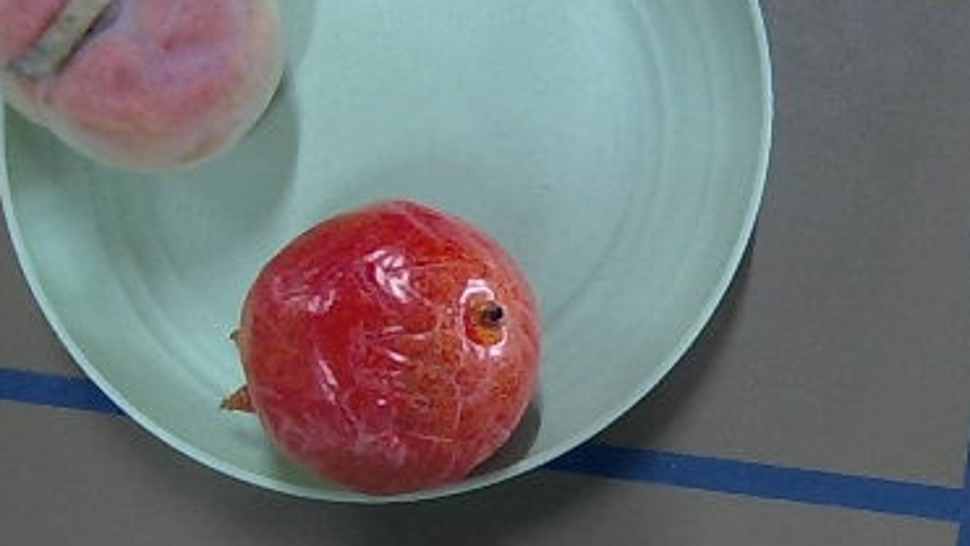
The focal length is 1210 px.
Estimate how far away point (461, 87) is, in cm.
38.0
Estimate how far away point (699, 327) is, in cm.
35.1
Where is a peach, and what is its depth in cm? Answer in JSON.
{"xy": [124, 27], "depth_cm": 31.5}
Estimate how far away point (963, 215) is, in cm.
37.6
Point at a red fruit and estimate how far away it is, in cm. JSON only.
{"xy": [385, 338], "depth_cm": 30.3}
